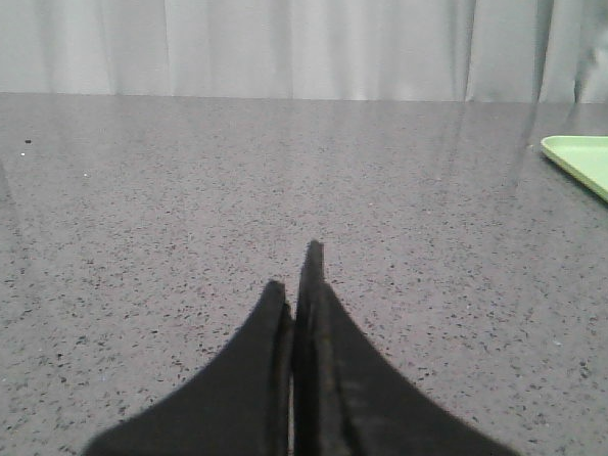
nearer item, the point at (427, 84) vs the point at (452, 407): The point at (452, 407)
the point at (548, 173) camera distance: 0.465 m
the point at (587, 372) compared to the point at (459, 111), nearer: The point at (587, 372)
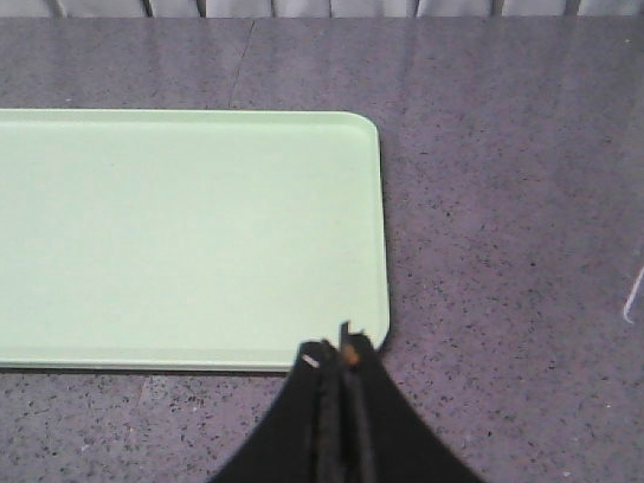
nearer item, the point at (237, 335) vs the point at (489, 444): The point at (489, 444)
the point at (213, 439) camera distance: 0.303 m
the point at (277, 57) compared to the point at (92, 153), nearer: The point at (92, 153)
